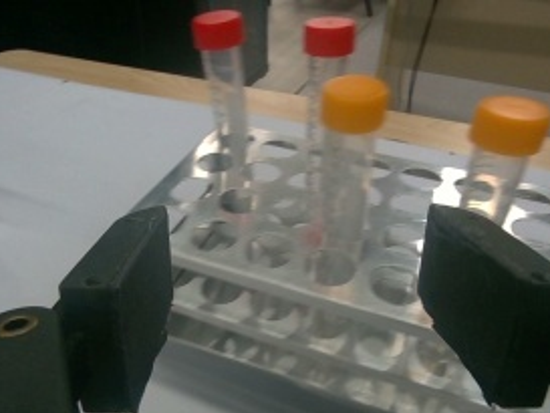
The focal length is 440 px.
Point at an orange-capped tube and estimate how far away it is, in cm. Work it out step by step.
Location: (510, 125)
Endpoints: (471, 140), (524, 165)
Size in pixels = √((524 − 471)² + (165 − 140)²) = 59 px
True size ≈ 1.7 cm
Depth = focal length × true size ÷ size in pixels = 440 × 1.7 ÷ 59 = 12.7 cm
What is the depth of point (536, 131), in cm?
12.4
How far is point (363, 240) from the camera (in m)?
0.17
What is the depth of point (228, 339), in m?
0.19
